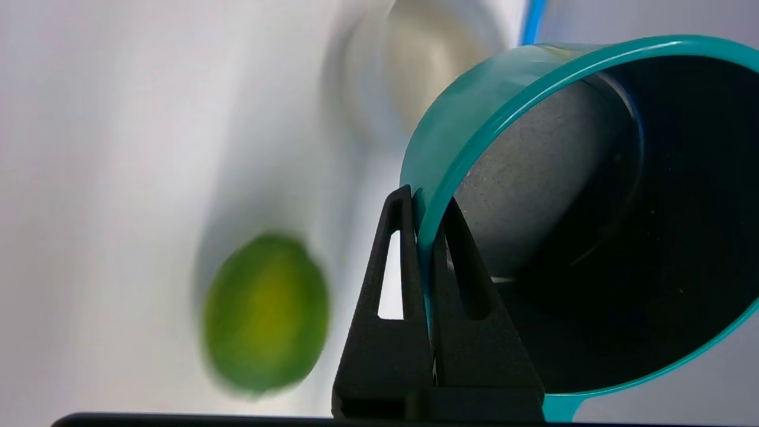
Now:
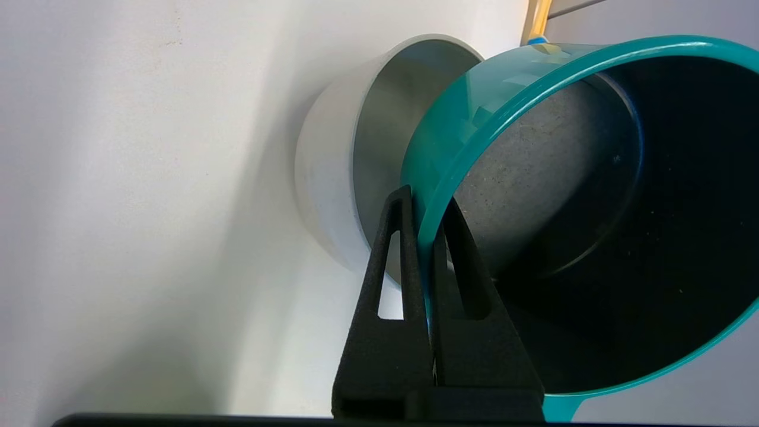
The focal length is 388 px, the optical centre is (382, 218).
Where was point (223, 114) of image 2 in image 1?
[285, 47]
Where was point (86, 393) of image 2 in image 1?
[211, 227]
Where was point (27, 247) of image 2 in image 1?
[176, 128]
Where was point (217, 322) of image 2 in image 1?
[287, 196]
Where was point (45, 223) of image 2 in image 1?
[184, 114]
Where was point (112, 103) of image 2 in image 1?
[217, 37]
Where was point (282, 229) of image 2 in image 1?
[329, 135]
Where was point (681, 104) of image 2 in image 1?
on the gripper
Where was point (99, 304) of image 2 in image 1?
[215, 171]
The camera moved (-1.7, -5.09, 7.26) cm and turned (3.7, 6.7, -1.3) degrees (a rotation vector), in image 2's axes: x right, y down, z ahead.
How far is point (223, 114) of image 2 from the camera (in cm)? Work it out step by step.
Match in image 1: (285, 47)
Lens distortion: small
Corrected for the turn = (285, 47) rotated by (-3.7, -6.7, 1.3) degrees = (242, 68)
Shift in y = 68 - 114 = -46 px
Pixels from centre = 68 - 218 = -150 px
Depth = (focal length * move down - pixels from centre * move ahead) / shift = (388 * (-5.09) - (-150) * 7.26) / (-46) = (-1974.92 - (-1089)) / (-46) = -885.92 / (-46) = 19.3 cm
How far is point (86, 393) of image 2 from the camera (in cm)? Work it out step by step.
Match in image 1: (211, 227)
Lens distortion: small
Corrected for the turn = (211, 227) rotated by (-3.7, -6.7, 1.3) degrees = (152, 249)
Shift in y = 249 - 393 = -144 px
Pixels from centre = 249 - 218 = 31 px
Depth = (focal length * move down - pixels from centre * move ahead) / shift = (388 * (-5.09) - 31 * 7.26) / (-144) = (-1974.92 - 225.06) / (-144) = -2199.98 / (-144) = 15.3 cm
